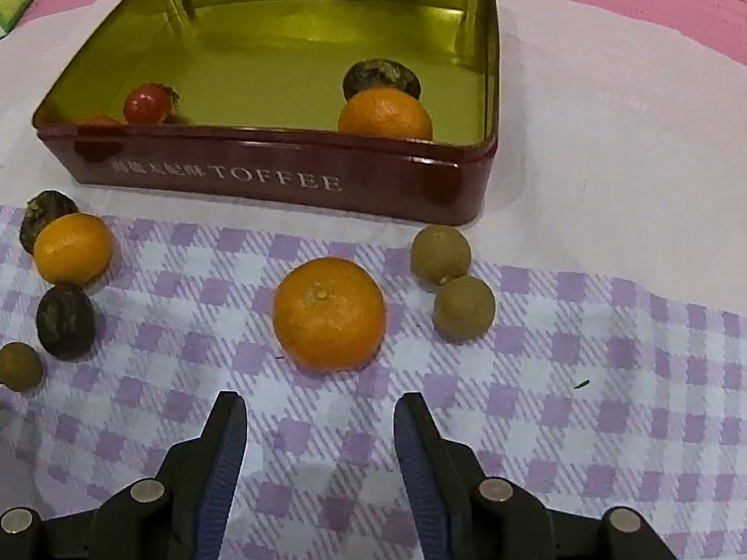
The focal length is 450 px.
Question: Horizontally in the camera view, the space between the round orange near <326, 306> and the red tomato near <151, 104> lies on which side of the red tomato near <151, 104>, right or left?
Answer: Right

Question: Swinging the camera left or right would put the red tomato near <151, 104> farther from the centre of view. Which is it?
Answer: Right

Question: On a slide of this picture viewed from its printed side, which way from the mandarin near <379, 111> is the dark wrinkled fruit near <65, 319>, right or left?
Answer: Left

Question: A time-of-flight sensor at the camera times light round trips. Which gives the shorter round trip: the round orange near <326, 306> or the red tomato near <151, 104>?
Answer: The round orange

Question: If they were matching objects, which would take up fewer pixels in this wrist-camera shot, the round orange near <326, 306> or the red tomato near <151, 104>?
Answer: The red tomato

